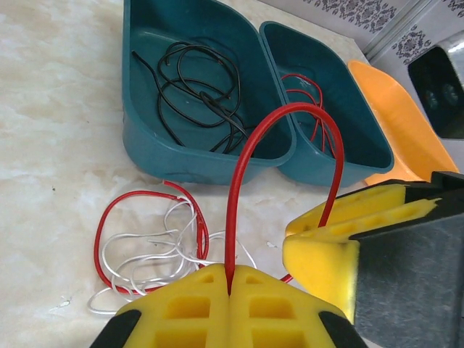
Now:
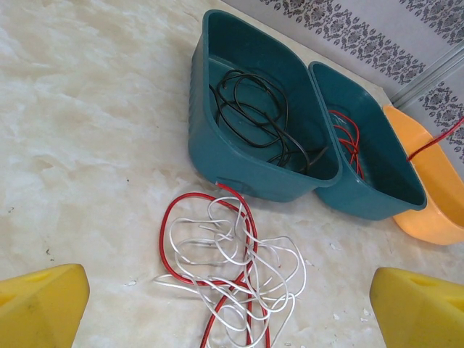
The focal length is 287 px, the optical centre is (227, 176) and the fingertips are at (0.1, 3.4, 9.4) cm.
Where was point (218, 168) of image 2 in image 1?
[157, 164]
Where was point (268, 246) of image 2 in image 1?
[223, 236]
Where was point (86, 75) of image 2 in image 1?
out of view
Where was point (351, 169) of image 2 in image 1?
[307, 140]
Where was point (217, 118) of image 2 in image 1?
[158, 102]
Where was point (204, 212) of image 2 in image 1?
[146, 210]
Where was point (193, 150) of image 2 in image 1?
[128, 146]
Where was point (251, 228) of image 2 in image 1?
[202, 222]
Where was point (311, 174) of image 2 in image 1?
[259, 155]
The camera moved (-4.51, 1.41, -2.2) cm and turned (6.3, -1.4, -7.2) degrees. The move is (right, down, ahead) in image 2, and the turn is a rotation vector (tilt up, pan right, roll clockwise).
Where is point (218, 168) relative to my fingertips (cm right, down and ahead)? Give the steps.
In image 1: (157, 164)
Lens distortion: small
Without the rotation = (157, 164) rotated by (-6.3, 1.4, 7.2) degrees = (164, 187)
Parallax in x = 164 − 218 = -54 px
Pixels from centre = 164 − 227 = -63 px
Depth = (focal length × move right − pixels from centre × move ahead) ÷ parallax = (287 × (-4.51) − (-63) × (-2.2)) ÷ (-54) = (-1294.37 − 138.6) ÷ (-54) = -1432.97 ÷ (-54) = 26.5 cm
Right of the camera = (x − centre x) × depth ÷ focal length = (218 − 227) × 26.5 ÷ 287 = -0.8 cm
Down from the camera = (y − centre y) × depth ÷ focal length = (168 − 176) × 26.5 ÷ 287 = -0.7 cm
From the fingertips = (right, down, depth) − fingertips = (-0.8, -0.7, 26.5) − (0.1, 3.4, 9.4) = (-0.9, -4.1, 17.1) cm
Is that point where the fingertips would close? no
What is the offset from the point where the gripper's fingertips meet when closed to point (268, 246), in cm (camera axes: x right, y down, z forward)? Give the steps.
In image 1: (223, 236)
Lens distortion: small
Without the rotation = (223, 236) rotated by (-6.3, 1.4, 7.2) degrees = (220, 269)
Parallax in x = 220 − 268 = -48 px
Pixels from centre = 220 − 227 = -7 px
Depth = (focal length × move right − pixels from centre × move ahead) ÷ parallax = (287 × (-4.51) − (-7) × (-2.2)) ÷ (-48) = (-1294.37 − 15.4) ÷ (-48) = -1309.77 ÷ (-48) = 27.3 cm
Right of the camera = (x − centre x) × depth ÷ focal length = (268 − 227) × 27.3 ÷ 287 = 3.9 cm
Down from the camera = (y − centre y) × depth ÷ focal length = (246 − 176) × 27.3 ÷ 287 = 6.7 cm
From the fingertips = (right, down, depth) − fingertips = (3.9, 6.7, 27.3) − (0.1, 3.4, 9.4) = (3.8, 3.3, 17.9) cm
Is that point where the fingertips would close? no
